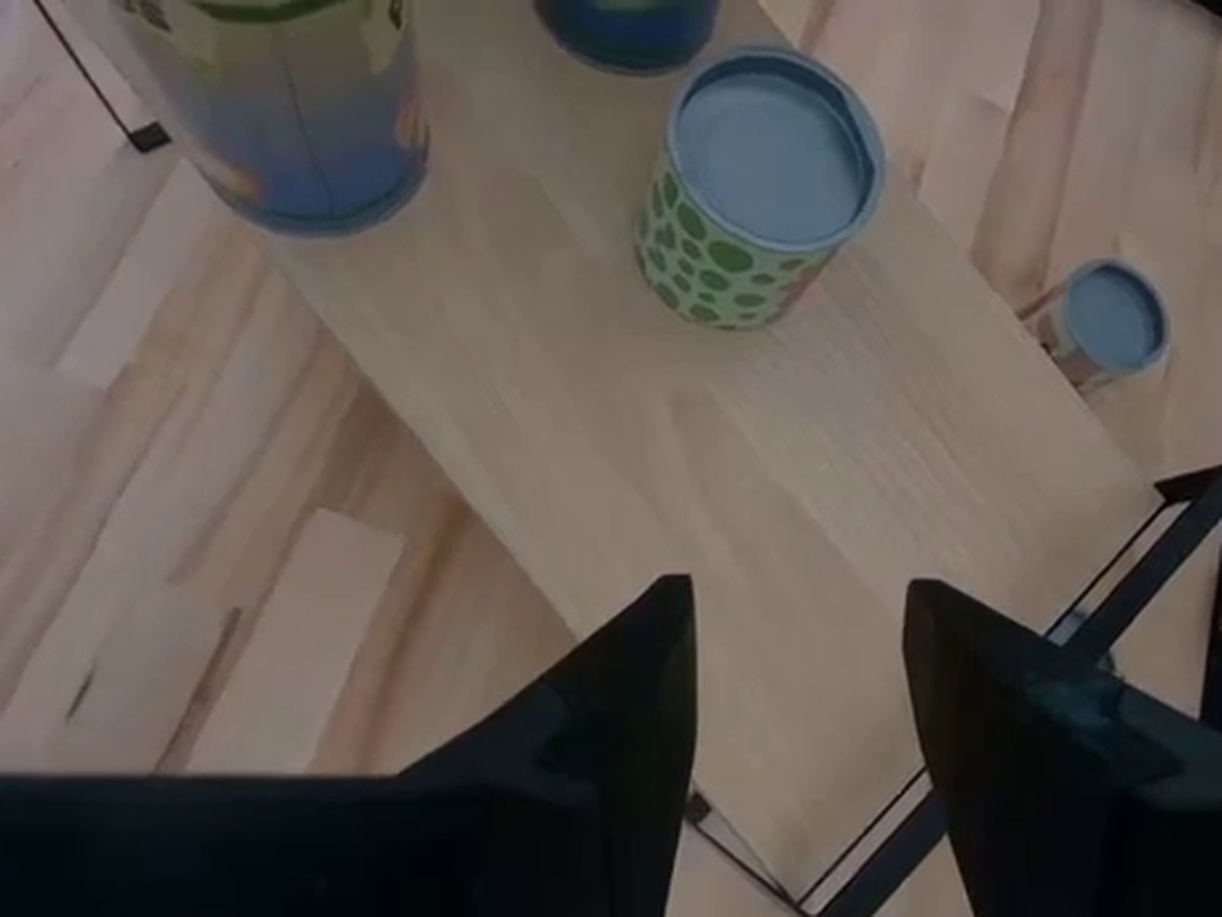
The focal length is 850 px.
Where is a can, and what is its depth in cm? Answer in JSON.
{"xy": [771, 165], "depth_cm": 23.9}
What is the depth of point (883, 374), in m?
0.295
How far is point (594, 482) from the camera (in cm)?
25.9
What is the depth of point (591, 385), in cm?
26.6
